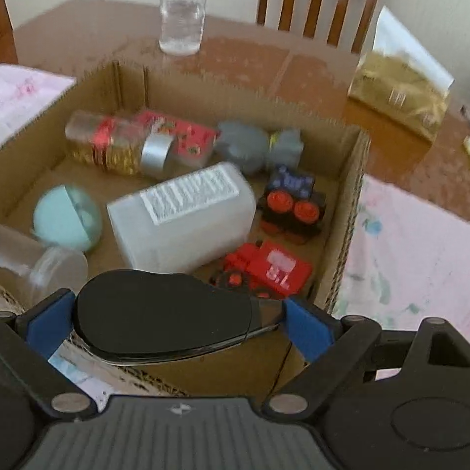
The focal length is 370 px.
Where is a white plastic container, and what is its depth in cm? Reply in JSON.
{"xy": [188, 221], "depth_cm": 20.6}
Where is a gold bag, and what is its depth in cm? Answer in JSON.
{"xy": [386, 85], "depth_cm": 38.3}
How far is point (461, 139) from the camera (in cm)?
39.7
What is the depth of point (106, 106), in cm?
35.6
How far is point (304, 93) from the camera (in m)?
0.433
